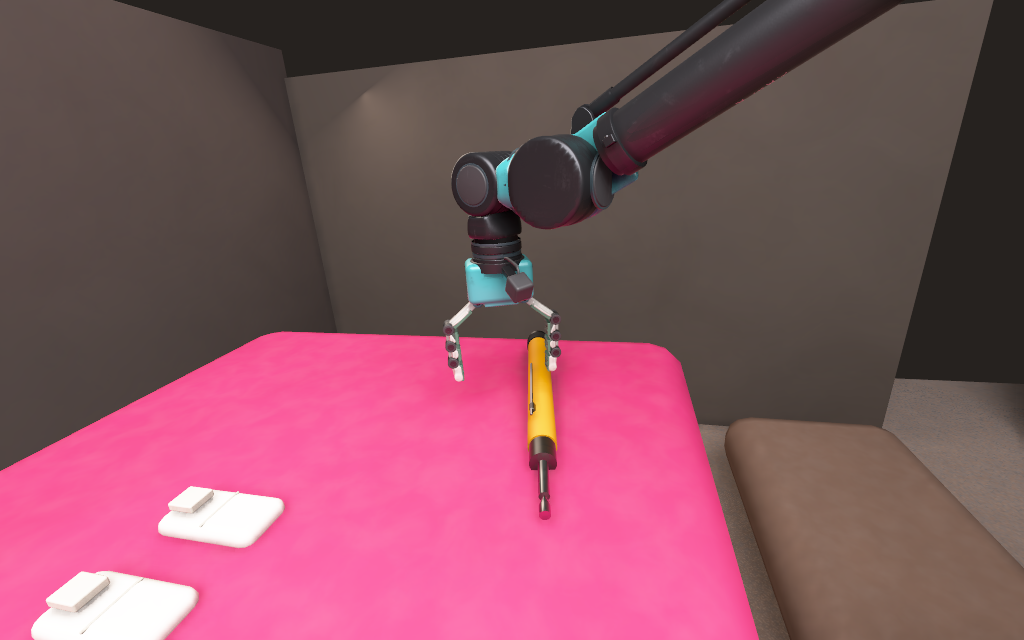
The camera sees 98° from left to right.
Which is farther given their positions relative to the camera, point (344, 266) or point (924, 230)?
point (344, 266)

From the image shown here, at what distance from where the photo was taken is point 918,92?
4.422ft

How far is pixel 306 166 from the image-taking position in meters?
1.871

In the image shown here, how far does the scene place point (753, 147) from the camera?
1.492 metres

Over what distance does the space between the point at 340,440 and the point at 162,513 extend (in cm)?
19.2

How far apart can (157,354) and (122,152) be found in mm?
558

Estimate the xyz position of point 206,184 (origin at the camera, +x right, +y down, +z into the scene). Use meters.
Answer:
(-0.985, -0.437, 1.440)

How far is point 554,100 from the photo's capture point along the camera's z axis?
1576 millimetres

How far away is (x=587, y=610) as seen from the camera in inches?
13.84

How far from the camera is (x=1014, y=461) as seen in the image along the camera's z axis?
1.562 meters

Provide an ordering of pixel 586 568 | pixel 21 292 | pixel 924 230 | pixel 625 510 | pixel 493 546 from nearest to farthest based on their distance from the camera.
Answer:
pixel 586 568, pixel 493 546, pixel 625 510, pixel 21 292, pixel 924 230

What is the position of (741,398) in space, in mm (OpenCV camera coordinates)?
(926, 317, 1802)

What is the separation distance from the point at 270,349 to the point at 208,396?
190 mm

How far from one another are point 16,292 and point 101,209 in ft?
0.911

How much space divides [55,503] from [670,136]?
76.5cm

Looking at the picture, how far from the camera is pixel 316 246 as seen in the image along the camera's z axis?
1.971 meters

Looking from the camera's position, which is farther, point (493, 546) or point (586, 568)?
point (493, 546)

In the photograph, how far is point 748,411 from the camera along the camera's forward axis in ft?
5.953

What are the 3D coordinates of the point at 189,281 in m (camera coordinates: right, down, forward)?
(-1.004, -0.120, 1.390)

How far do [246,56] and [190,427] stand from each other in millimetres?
1514

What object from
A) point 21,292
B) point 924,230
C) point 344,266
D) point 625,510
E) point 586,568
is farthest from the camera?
point 344,266

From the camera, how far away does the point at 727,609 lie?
1.161ft

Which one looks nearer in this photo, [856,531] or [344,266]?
[856,531]
